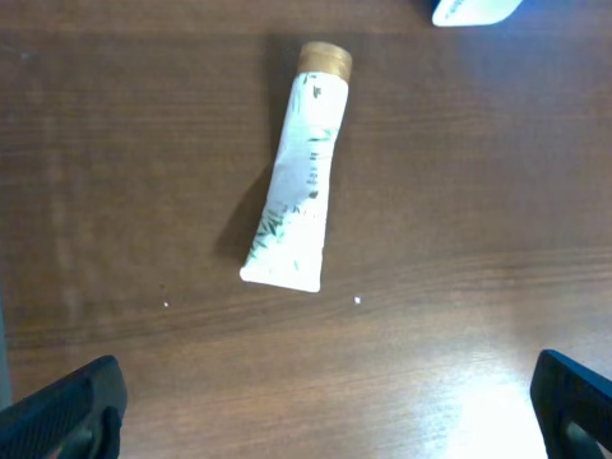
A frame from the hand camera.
Depth of the point at <162, 56> from the viewer? Answer: 0.378 metres
Give the pixel coordinates of the white tube. It may not be in the frame, in which case answer not visible. Answer: <298, 179>
How far away from the viewer does the point at <557, 101> sit? Answer: 0.440 metres
